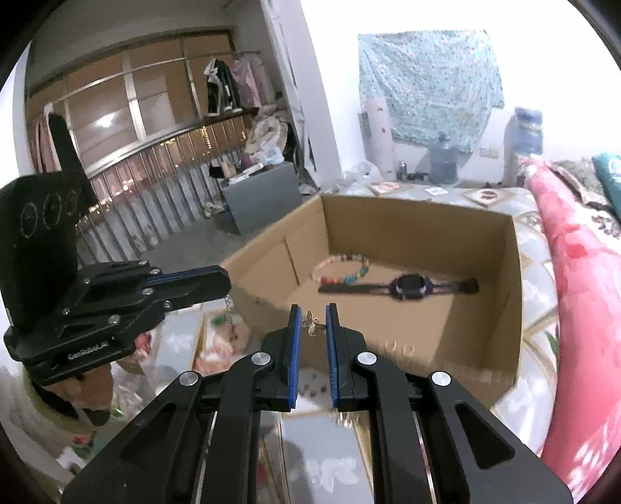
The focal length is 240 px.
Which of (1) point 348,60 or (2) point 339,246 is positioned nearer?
(2) point 339,246

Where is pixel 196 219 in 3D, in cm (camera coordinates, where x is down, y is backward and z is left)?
(-39.7, -230.1, 128.2)

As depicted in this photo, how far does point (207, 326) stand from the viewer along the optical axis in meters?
0.336

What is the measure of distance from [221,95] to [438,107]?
6.346 ft

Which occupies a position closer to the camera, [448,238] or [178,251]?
[448,238]

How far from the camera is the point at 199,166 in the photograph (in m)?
2.158

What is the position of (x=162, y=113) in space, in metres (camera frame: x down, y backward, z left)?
(-1.506, -1.791, 1.622)

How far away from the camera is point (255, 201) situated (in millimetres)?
1562

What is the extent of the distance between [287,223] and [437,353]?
0.798 feet

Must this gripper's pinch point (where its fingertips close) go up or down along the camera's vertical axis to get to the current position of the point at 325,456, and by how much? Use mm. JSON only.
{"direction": "down", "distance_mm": 145}

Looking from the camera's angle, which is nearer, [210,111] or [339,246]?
[339,246]

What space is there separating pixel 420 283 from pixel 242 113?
2382 millimetres

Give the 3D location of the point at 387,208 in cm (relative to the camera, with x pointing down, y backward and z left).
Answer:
(-6.7, -31.9, -9.8)

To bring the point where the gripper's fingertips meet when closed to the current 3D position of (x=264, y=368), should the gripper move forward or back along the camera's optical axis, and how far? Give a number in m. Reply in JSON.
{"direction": "back", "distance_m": 0.061}

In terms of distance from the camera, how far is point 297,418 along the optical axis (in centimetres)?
20.0

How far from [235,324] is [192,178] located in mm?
2349

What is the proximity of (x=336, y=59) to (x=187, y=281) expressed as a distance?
2.076 metres

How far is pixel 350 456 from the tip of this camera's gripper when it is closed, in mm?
148

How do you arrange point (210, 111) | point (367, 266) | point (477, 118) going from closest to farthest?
point (367, 266) → point (477, 118) → point (210, 111)

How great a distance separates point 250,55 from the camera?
1.721 metres

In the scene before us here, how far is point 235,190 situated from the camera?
4.771 ft

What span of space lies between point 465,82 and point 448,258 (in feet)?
6.446

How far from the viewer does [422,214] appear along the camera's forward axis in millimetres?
294

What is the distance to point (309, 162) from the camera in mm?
1924

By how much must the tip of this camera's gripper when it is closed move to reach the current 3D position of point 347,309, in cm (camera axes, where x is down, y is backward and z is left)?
(3.3, -17.9, -3.9)

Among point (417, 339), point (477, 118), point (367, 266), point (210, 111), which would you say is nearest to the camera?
point (417, 339)

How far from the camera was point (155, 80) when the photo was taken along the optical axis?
5.216ft
